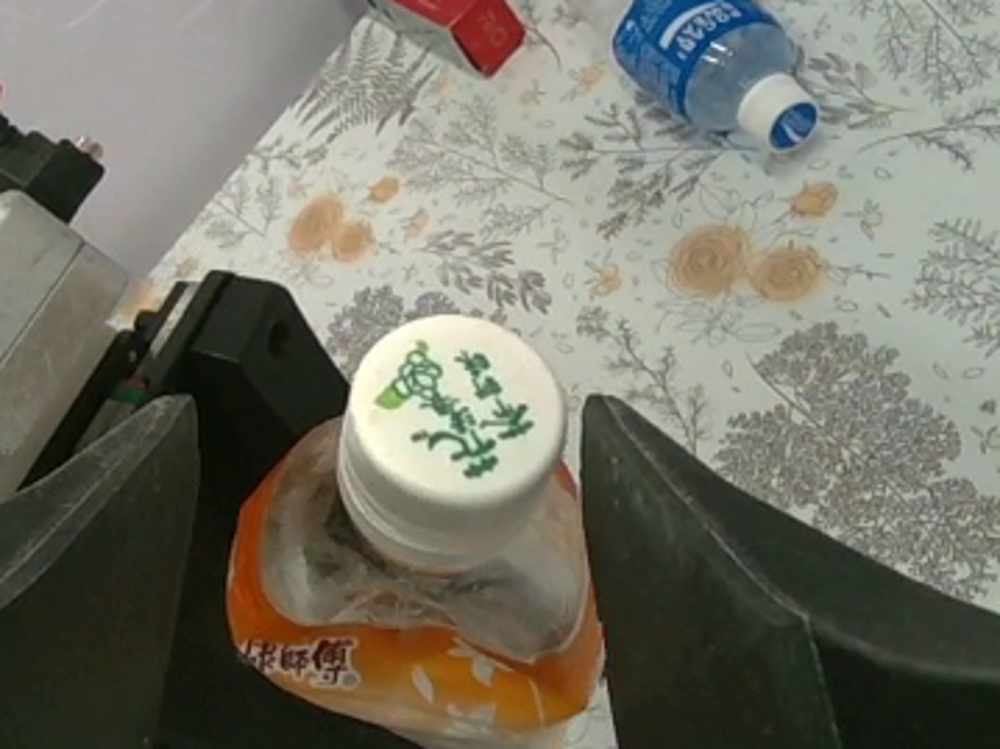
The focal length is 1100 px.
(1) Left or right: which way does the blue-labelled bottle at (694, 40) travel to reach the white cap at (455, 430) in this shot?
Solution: left
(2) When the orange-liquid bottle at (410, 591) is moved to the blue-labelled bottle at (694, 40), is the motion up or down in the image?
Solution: up
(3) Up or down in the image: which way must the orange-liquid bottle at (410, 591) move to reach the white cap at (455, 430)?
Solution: up
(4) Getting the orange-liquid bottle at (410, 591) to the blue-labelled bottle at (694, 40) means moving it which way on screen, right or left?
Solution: right
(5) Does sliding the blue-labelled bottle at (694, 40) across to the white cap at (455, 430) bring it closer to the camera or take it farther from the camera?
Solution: closer
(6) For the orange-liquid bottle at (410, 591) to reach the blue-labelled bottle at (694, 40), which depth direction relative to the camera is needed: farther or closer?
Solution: farther
